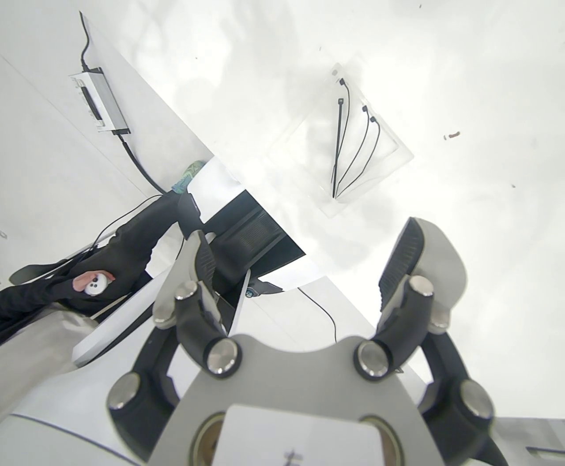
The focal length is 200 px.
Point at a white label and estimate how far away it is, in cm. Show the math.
Pixel: (256, 436)
Endpoints: (220, 435), (379, 435)
Apparent size = 379 - 220 = 159 px
Real size ≈ 3.5 cm
Distance = focal length * real size / apparent size = 200 * 3.5 / 159 = 4.4 cm
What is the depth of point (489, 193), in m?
0.192
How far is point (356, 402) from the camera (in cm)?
5.0
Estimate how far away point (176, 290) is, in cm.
8.1
